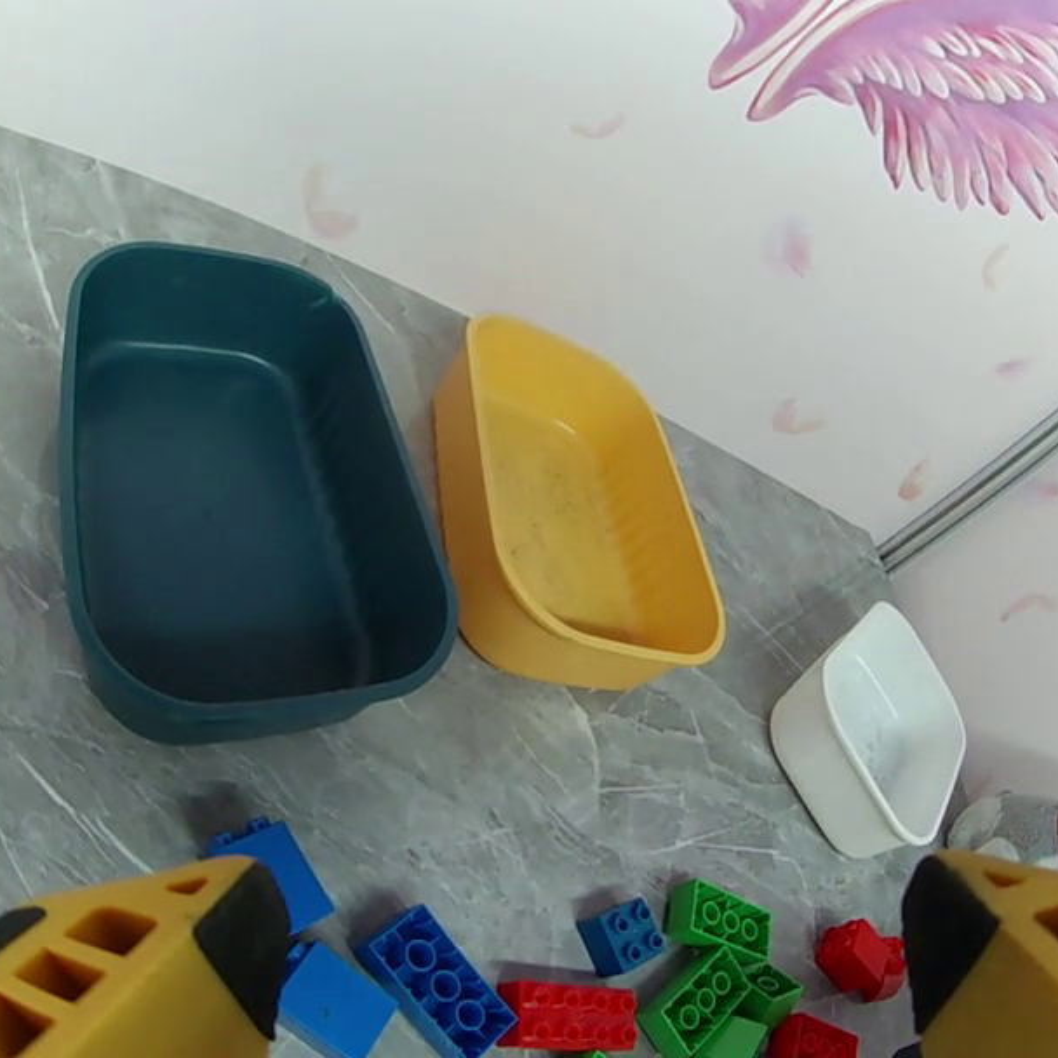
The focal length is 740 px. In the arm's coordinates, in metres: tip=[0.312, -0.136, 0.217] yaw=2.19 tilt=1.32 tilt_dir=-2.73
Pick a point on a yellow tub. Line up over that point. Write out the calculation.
Yellow tub: pixel (576, 505)
Spot straight below the gripper: (245, 985)
Offset right in the image: about 0.144 m
Offset up in the image: about 0.345 m
Image right, in the arm's axes = (cos(yaw), sin(yaw)) = (cos(2.19), sin(2.19)) = (-0.580, 0.814)
Image up, in the arm's axes = (-sin(yaw), cos(yaw)) = (-0.814, -0.580)
Move = offset right * image right + offset up * image up = 0.144 * (-0.580, 0.814) + 0.345 * (-0.814, -0.580) = (-0.364, -0.083) m
Target = tip + move = (0.312, -0.136) + (-0.364, -0.083) = (-0.052, -0.219) m
Length of the move = sqrt((-0.364)^2 + (-0.083)^2) = 0.373 m
Lined up already (within 0.02 m)? 0.373 >= 0.02, so no
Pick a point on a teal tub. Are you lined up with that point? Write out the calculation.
Teal tub: pixel (220, 524)
Spot straight below the gripper: (245, 985)
Offset right in the image: about -0.065 m
Offset up in the image: about 0.198 m
Image right, in the arm's axes = (cos(yaw), sin(yaw)) = (cos(2.19), sin(2.19)) = (-0.580, 0.814)
Image up, in the arm's axes = (-sin(yaw), cos(yaw)) = (-0.814, -0.580)
Move = offset right * image right + offset up * image up = -0.065 * (-0.580, 0.814) + 0.198 * (-0.814, -0.580) = (-0.123, -0.168) m
Target = tip + move = (0.312, -0.136) + (-0.123, -0.168) = (0.189, -0.304) m
Length of the move = sqrt((-0.123)^2 + (-0.168)^2) = 0.208 m
Lined up (within 0.02 m)? 0.208 >= 0.02, so no
